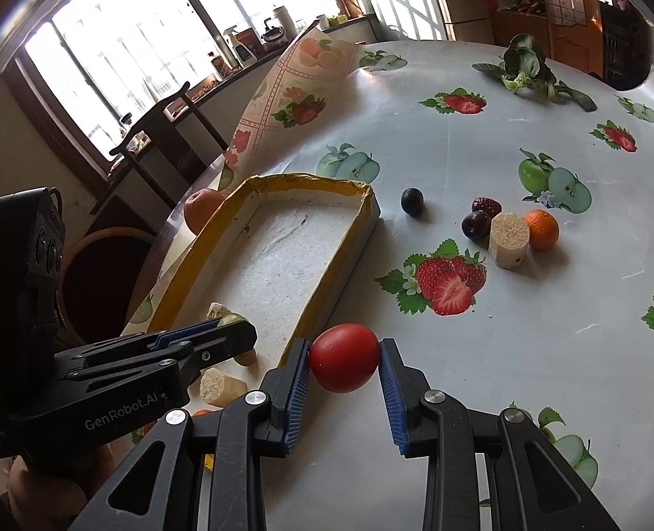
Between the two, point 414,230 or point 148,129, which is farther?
point 148,129

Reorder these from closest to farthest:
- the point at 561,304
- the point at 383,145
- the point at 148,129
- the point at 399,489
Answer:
the point at 399,489
the point at 561,304
the point at 383,145
the point at 148,129

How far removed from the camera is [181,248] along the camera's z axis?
1.603 feet

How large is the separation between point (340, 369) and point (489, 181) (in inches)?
9.72

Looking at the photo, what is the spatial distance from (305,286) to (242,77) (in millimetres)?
1284

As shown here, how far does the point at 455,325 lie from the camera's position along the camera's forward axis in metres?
0.187

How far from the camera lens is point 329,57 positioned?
0.412m

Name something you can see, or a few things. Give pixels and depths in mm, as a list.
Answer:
- smooth red tomato (344, 357): 108 mm

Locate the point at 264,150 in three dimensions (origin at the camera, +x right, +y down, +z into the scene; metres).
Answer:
(-0.105, -0.193, 0.421)

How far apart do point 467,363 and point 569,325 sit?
3.59 inches

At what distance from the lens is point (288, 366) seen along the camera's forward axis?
0.320 feet

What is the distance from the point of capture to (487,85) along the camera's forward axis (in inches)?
11.52

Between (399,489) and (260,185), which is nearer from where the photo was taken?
(399,489)

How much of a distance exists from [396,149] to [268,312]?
240 millimetres

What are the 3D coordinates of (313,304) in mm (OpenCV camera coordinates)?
(-10, 29, 201)

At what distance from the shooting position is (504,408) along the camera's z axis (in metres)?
0.135

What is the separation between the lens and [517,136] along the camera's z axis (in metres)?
0.241

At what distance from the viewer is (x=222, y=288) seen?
31.0cm
